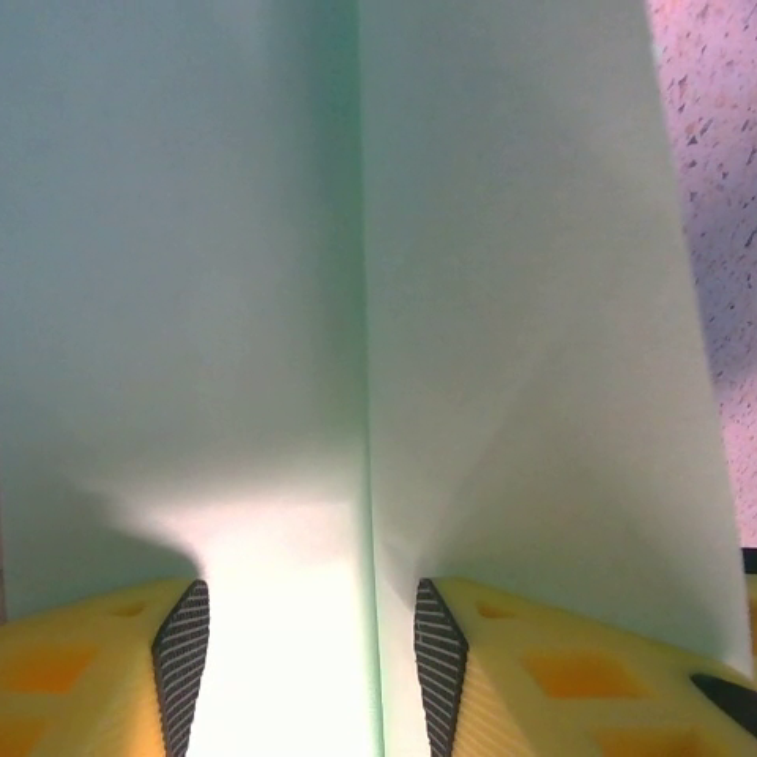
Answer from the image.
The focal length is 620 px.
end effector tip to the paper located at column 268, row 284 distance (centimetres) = 4.9
